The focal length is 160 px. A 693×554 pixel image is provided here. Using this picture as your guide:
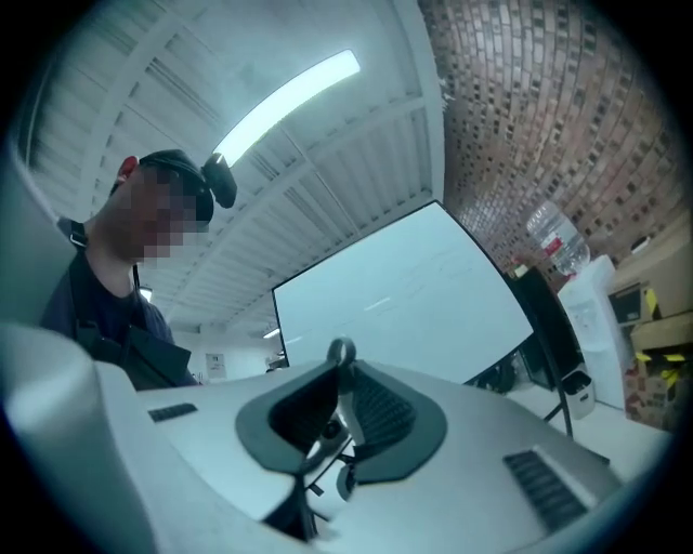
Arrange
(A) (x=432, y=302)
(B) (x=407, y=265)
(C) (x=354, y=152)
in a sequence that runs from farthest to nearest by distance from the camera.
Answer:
(C) (x=354, y=152), (B) (x=407, y=265), (A) (x=432, y=302)

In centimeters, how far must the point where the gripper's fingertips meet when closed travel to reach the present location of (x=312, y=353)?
74.6

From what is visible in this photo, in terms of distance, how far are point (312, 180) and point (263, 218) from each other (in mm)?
738

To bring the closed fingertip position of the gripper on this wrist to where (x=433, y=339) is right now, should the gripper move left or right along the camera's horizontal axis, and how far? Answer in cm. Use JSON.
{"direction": "right", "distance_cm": 38.0}

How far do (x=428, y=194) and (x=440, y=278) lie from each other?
2293 millimetres

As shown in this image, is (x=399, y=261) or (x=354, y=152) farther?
(x=354, y=152)

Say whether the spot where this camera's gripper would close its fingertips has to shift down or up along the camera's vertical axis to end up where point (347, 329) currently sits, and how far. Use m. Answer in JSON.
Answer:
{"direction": "down", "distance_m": 0.209}

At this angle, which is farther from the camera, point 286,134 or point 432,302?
point 286,134

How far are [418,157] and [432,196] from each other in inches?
25.69

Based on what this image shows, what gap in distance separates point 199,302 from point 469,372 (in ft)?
12.747

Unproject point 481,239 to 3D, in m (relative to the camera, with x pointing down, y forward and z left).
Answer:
(-0.423, 1.632, -1.667)

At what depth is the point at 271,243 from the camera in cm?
218.5

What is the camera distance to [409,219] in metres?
0.867

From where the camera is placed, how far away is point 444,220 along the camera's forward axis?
31.23 inches

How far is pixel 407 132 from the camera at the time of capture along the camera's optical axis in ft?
4.808

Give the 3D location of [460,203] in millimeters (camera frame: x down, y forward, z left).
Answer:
(-858, 1654, -1411)

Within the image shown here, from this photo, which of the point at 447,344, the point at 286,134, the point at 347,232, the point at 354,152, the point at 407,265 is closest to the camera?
the point at 447,344

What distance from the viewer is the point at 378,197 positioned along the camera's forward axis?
2.197m

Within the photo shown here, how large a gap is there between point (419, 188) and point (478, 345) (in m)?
2.511

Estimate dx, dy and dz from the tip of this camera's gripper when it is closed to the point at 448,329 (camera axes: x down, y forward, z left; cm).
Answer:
(18.1, 49.7, -44.6)

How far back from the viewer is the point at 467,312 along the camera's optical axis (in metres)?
0.600

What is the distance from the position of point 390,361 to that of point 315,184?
184.5 centimetres

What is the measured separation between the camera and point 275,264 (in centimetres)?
258.0

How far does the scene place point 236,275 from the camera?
94.40 inches

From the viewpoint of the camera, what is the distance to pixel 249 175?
1336 millimetres

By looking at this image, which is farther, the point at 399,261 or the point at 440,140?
the point at 440,140

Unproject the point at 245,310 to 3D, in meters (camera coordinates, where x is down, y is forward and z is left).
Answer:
(0.827, 3.378, 2.295)
